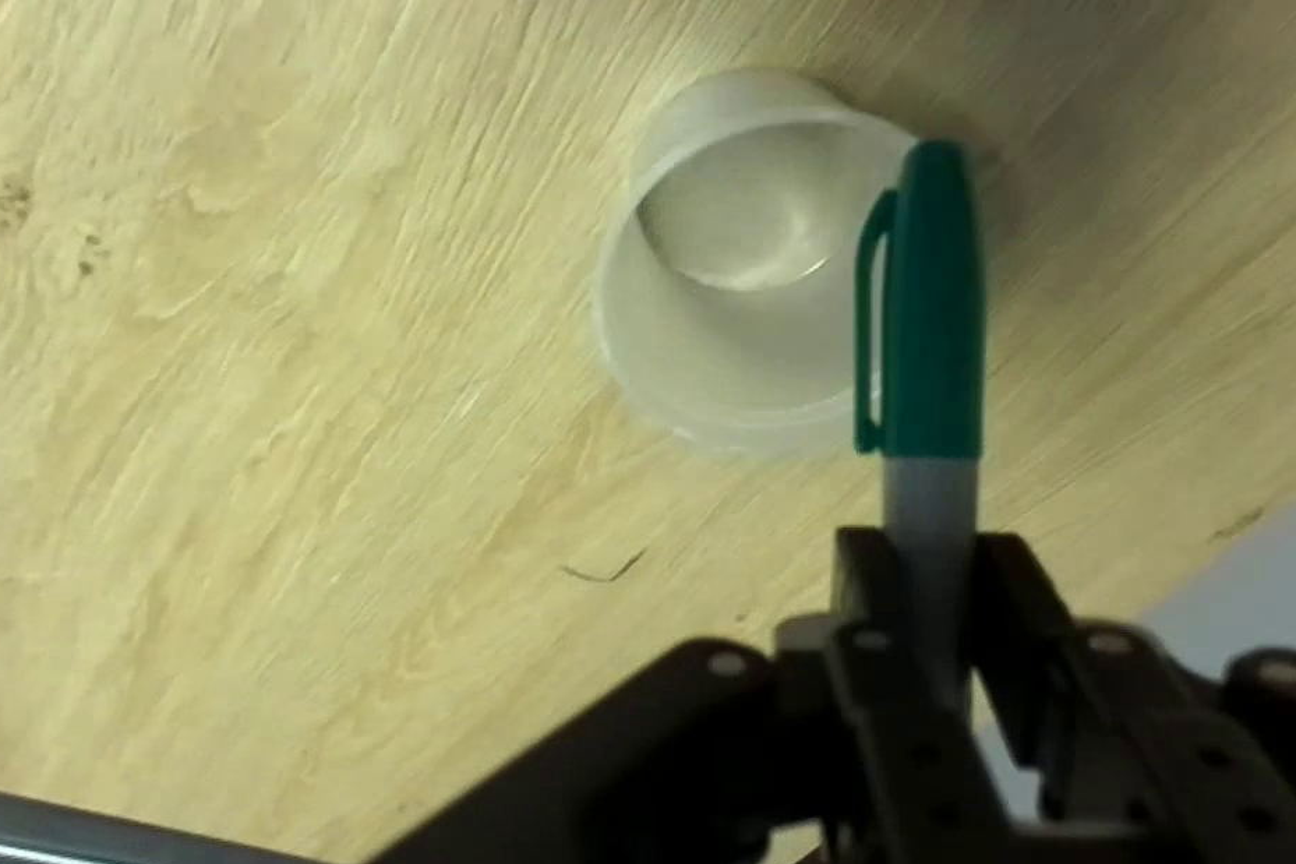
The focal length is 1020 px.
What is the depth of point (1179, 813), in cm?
9.0
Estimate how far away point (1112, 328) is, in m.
0.417
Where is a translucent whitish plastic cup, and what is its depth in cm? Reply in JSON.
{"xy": [765, 165], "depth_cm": 35.1}
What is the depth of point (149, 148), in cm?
32.0
